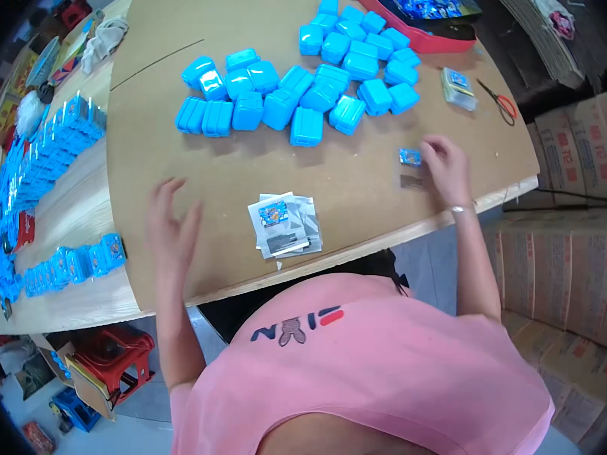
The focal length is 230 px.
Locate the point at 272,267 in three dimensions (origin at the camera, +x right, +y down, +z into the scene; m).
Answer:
(-0.049, 0.063, 0.362)

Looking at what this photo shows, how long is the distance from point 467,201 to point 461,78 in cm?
33.0

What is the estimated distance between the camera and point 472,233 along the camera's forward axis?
0.928ft

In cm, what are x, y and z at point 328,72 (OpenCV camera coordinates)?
(3.8, -25.8, 32.5)

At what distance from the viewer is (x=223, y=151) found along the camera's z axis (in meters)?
0.362

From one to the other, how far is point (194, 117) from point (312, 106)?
7.52 inches

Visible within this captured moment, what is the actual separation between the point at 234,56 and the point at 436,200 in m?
0.446

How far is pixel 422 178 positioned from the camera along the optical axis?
37.1 centimetres

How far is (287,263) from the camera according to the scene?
0.364 meters

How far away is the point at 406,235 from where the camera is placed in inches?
14.88

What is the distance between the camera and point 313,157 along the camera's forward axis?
0.367m

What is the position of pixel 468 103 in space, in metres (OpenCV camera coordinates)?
(0.352, -0.274, 0.360)

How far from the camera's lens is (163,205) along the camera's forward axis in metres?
0.255

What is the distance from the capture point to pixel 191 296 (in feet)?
1.192

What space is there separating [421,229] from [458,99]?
300 mm

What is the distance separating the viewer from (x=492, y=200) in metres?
0.383
